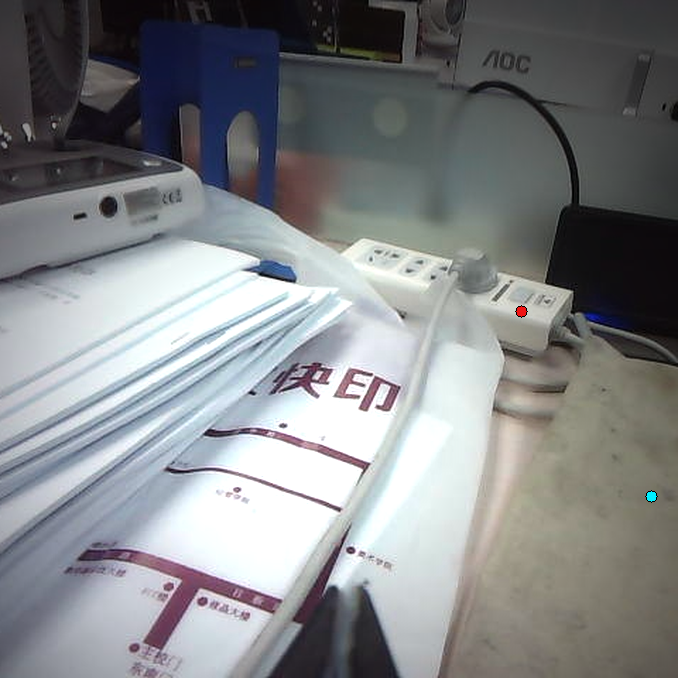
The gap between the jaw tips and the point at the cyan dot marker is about 287 mm.
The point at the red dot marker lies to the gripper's right.
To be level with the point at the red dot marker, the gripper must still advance 364 mm.
